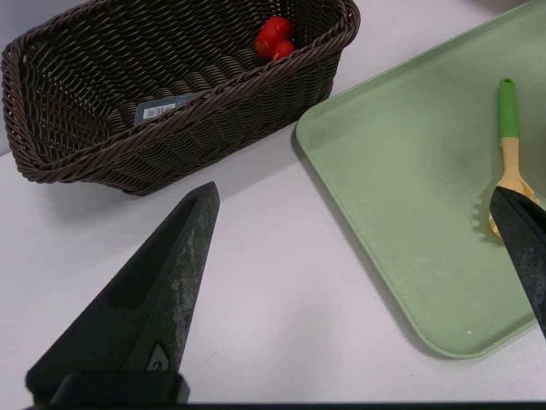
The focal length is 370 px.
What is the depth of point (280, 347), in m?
0.28
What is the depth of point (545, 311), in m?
0.09
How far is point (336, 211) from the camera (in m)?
0.33
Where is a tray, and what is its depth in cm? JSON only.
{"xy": [397, 140], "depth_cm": 34.9}
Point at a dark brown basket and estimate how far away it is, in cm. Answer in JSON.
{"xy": [124, 53], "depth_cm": 39.0}
